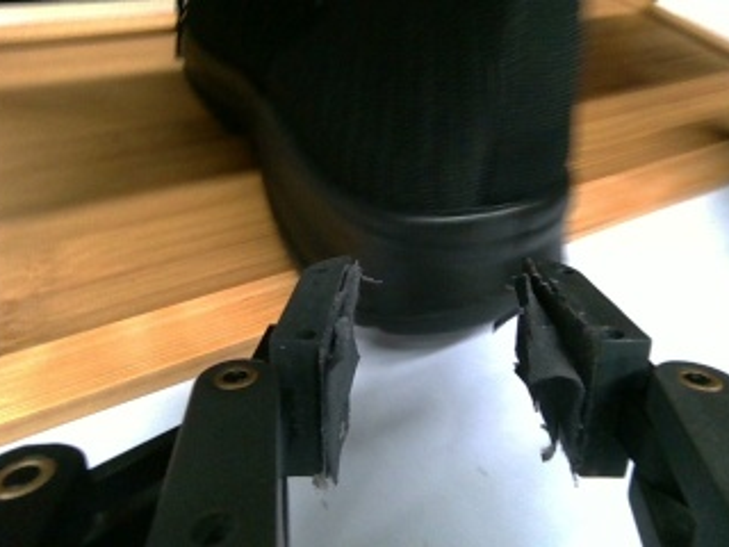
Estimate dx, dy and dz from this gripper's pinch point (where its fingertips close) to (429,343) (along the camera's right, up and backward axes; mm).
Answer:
(4, -14, -43)

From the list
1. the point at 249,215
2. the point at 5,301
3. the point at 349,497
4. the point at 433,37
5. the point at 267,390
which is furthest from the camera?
the point at 249,215

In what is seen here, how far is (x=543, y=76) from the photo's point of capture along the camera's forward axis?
0.103 metres

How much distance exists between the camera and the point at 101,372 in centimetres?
13.2

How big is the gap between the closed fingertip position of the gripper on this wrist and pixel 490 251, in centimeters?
2.0

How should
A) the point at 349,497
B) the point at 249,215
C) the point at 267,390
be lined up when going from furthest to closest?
the point at 249,215 > the point at 349,497 > the point at 267,390

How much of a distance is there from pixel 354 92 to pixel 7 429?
0.382 feet

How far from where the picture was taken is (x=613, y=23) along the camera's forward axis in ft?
1.118

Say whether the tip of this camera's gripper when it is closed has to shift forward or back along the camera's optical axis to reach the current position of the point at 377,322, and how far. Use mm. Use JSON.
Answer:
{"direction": "forward", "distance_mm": 22}

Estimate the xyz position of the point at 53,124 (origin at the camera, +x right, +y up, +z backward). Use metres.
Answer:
(-0.127, 0.061, -0.210)

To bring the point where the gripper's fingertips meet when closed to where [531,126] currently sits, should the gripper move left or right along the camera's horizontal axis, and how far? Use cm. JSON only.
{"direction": "right", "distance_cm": 2.0}

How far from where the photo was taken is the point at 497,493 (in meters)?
0.126

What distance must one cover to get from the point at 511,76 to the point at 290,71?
6.4cm

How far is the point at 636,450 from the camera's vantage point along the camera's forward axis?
0.227 feet

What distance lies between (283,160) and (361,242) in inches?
1.60

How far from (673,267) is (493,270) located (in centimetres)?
10.9

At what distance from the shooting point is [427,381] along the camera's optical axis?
5.76 inches

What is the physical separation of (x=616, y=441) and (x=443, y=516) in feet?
0.206

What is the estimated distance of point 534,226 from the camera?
121mm

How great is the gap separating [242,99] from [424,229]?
0.104m

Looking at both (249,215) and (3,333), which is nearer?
(3,333)

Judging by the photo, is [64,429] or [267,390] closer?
[267,390]

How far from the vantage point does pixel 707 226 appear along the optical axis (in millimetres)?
205

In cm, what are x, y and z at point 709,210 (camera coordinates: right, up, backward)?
(15.6, 2.8, -21.2)

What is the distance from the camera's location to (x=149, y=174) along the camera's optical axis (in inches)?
7.62

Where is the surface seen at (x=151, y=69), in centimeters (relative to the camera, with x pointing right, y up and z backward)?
(-10.3, 9.9, -24.5)
